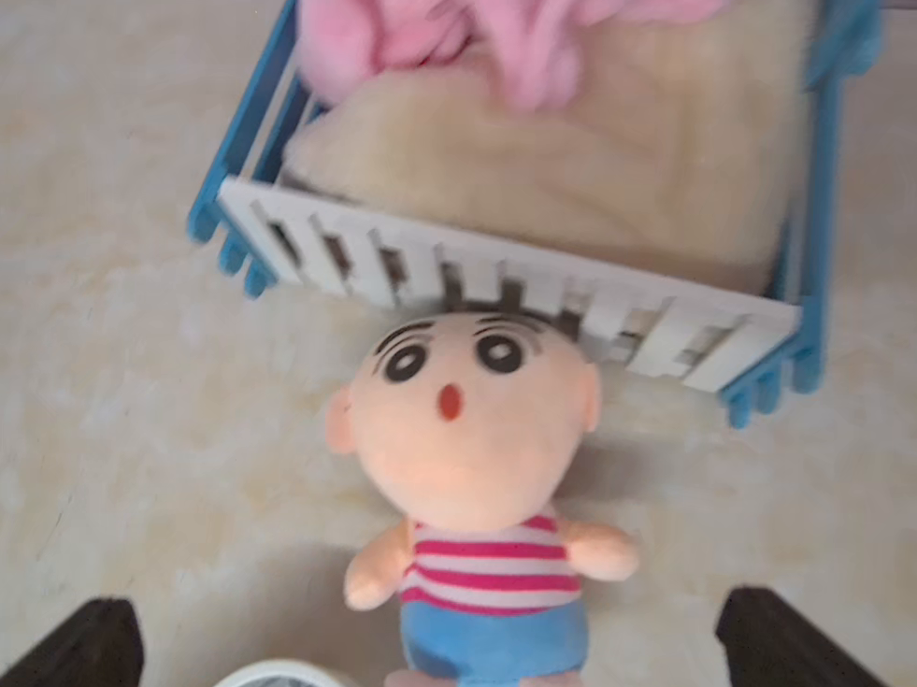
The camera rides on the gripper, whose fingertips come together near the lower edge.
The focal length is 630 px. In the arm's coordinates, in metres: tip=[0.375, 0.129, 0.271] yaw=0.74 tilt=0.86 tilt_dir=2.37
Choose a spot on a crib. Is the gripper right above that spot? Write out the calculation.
Crib: at (509, 294)
Where the gripper would land: (449, 598)
Offset right in the picture: about 0.034 m
Offset up in the picture: about 0.133 m
Picture right, in the arm's axes = (cos(yaw), sin(yaw)) = (cos(0.74), sin(0.74)) = (0.738, 0.674)
Picture up, in the arm's axes = (-sin(yaw), cos(yaw)) = (-0.674, 0.738)
Move = offset right * picture right + offset up * picture up = 0.034 * (0.738, 0.674) + 0.133 * (-0.674, 0.738) = (-0.065, 0.121) m
New position = tip + move = (0.375, 0.129) + (-0.065, 0.121) = (0.310, 0.250) m
Length of the move = sqrt((-0.065)^2 + 0.121^2) = 0.137 m
Lined up (within 0.02 m)? 0.137 >= 0.02, so no
